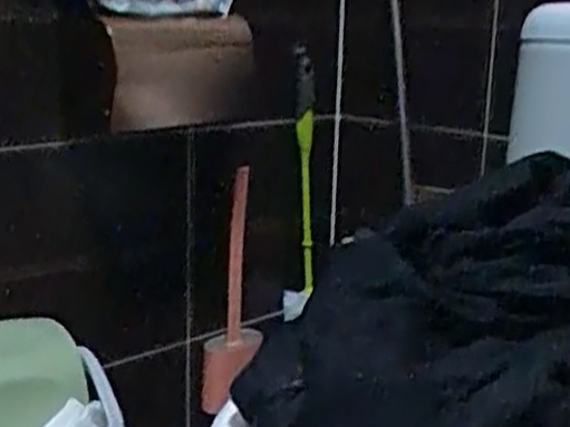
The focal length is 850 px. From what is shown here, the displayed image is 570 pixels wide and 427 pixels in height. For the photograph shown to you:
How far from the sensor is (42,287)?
127.3 cm

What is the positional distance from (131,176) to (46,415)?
0.375 metres

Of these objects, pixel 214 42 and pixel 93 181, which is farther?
pixel 93 181

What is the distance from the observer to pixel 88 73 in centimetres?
100.5

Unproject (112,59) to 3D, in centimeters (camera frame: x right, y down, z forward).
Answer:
(-20.2, -18.0, 98.1)

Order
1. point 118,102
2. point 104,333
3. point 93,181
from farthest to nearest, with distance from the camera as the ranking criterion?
point 104,333, point 93,181, point 118,102

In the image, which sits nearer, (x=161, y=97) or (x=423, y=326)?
(x=423, y=326)

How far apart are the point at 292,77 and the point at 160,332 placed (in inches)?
19.83

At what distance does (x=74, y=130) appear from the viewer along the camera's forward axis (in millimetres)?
1066

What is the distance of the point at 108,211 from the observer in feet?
3.963

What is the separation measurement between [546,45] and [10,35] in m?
0.649

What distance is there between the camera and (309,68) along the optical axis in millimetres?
1371

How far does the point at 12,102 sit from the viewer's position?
1088mm

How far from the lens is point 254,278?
5.274 ft

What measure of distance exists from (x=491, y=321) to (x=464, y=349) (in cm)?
3.5

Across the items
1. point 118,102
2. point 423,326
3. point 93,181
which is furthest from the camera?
point 93,181

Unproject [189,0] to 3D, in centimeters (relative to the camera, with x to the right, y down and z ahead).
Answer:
(-12.0, -26.6, 105.1)

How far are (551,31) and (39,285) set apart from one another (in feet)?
2.620

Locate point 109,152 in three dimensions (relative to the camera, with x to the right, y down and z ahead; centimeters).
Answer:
(-22.6, -7.9, 108.5)

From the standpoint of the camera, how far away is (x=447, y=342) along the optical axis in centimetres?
60.2

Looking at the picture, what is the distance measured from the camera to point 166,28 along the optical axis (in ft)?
3.331

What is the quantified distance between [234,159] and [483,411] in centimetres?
70.9

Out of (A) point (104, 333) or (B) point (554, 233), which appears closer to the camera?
(B) point (554, 233)
